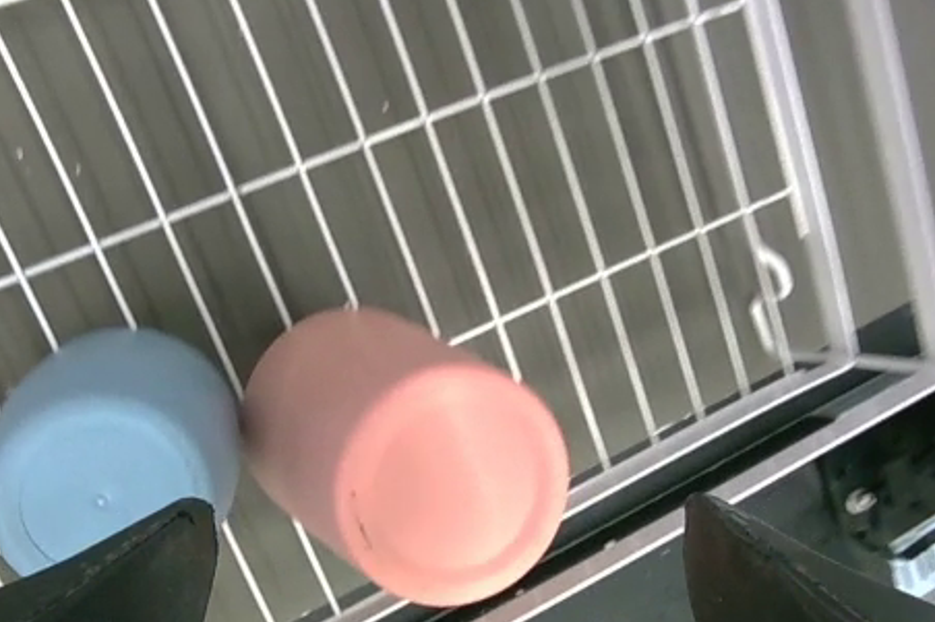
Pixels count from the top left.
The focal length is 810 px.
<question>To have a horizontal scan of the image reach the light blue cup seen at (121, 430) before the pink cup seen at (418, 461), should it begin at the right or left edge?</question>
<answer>left</answer>
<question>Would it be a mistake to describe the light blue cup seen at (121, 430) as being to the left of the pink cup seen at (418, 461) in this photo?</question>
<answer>no</answer>
